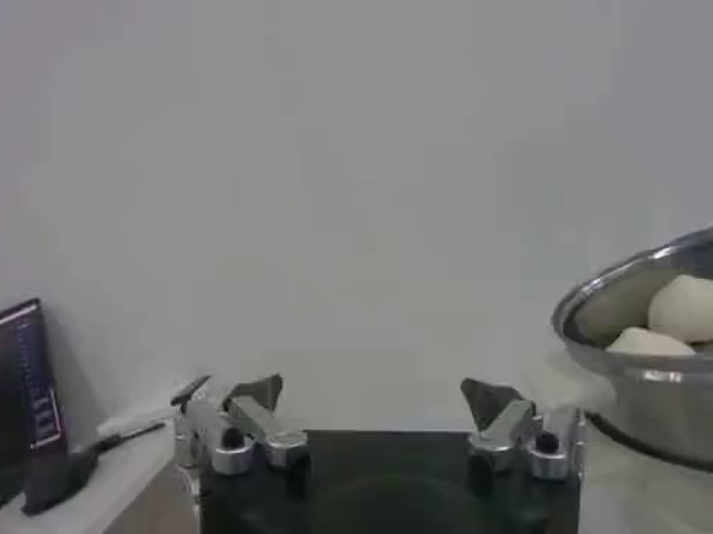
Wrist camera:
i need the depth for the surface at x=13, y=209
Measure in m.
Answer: 0.78 m.
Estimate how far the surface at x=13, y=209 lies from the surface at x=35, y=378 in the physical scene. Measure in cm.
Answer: 28 cm.
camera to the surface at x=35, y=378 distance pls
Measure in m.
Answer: 0.78 m.
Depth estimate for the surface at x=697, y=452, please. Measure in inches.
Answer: 11 in.
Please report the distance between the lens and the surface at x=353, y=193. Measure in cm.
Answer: 69 cm.
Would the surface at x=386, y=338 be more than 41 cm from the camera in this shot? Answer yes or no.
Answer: Yes.
